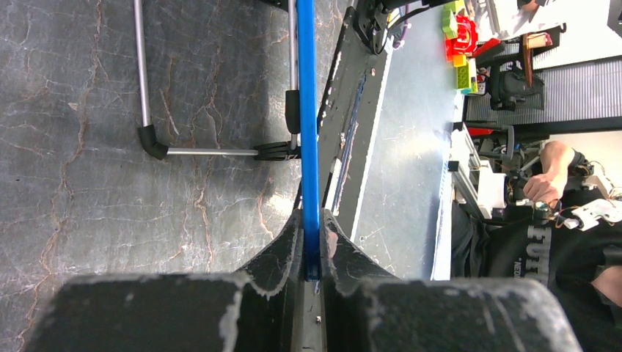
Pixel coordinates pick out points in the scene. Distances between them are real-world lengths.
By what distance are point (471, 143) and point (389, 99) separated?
46.7 centimetres

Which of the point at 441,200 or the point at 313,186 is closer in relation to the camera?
the point at 313,186

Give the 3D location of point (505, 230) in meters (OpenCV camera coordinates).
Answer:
(0.626, 0.177, 1.040)

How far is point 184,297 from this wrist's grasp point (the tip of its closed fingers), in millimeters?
115

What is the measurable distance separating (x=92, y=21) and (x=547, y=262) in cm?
109.8

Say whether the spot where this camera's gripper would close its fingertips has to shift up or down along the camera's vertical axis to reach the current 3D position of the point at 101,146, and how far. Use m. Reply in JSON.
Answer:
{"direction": "up", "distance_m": 0.038}

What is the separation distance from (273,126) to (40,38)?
184mm

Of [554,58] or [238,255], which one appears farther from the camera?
[554,58]

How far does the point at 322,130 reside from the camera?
384 mm

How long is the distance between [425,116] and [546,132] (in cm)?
367.9

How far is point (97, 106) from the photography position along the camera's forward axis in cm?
19.7

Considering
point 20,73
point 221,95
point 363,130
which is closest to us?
point 20,73

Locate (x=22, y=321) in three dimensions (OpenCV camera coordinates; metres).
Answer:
(-0.159, 0.079, 0.171)

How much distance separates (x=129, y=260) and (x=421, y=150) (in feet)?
1.866

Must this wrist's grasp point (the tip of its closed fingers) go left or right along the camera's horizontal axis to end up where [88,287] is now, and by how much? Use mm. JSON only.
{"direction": "left", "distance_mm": 24}

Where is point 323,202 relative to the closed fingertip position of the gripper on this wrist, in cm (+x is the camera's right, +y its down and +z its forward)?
(1.1, 1.3, 23.8)

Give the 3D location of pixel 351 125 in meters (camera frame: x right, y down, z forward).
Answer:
(0.049, -0.071, 0.433)

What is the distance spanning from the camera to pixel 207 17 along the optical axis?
0.258m

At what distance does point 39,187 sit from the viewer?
6.93 inches

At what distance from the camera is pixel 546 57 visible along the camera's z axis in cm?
318.8

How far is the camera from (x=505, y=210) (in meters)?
1.039

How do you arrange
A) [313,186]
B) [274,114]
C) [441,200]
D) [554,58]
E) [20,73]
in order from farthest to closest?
[554,58]
[441,200]
[274,114]
[20,73]
[313,186]

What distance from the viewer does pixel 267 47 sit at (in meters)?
0.312

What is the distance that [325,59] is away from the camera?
1.277 feet

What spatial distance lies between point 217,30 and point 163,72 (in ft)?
0.217

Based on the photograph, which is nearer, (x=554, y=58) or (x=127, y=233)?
(x=127, y=233)

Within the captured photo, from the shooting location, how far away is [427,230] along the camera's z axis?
2.232ft
